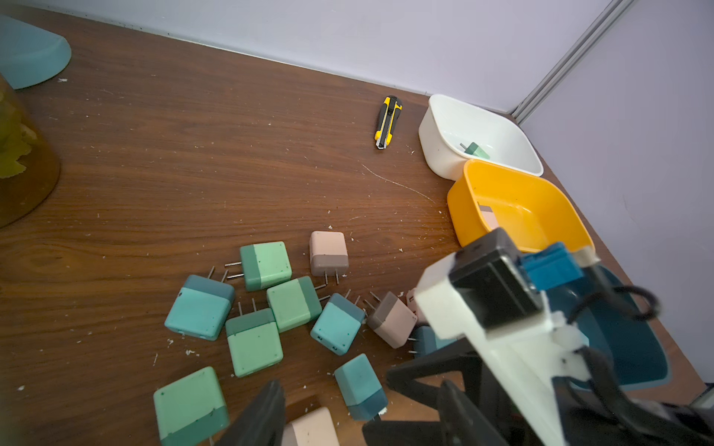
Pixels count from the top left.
Measured from the camera, the farther of the spot at pixel (97,368) and the spot at pixel (579,410) is the spot at pixel (97,368).
Comparing the spot at pixel (99,207) with the spot at pixel (294,111), the object at greater depth is the spot at pixel (294,111).
Of the two, the spot at pixel (363,103) and the spot at pixel (105,429), the farther is the spot at pixel (363,103).
Relative to the camera, the spot at pixel (441,165) sits at a depth of 45.0 centimeters.
